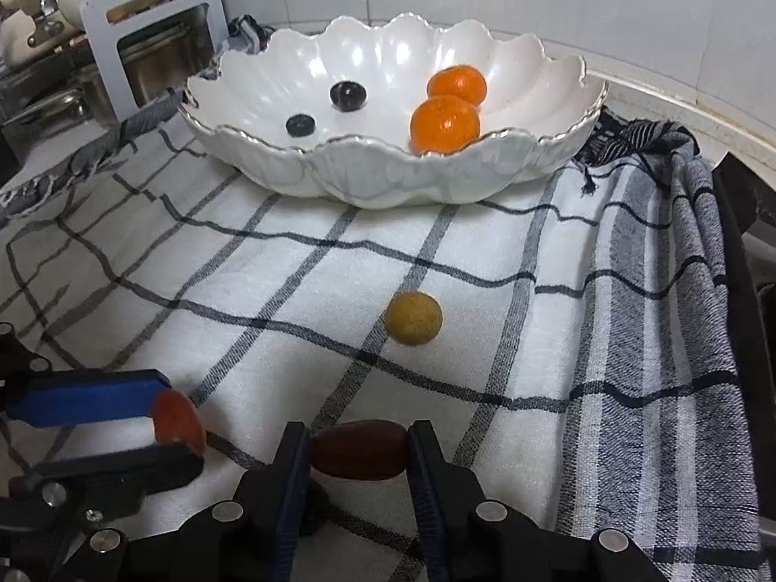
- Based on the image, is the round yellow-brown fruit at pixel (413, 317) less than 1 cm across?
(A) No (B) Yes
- (A) No
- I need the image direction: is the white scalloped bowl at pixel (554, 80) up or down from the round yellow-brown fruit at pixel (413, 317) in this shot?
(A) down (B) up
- (B) up
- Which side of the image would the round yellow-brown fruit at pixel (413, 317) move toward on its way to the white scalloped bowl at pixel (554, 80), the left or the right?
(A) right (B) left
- (A) right
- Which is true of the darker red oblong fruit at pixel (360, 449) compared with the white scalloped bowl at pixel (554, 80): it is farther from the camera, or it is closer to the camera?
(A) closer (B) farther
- (A) closer
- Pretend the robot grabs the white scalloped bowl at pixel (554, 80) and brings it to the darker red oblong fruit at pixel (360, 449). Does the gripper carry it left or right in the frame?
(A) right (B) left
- (B) left
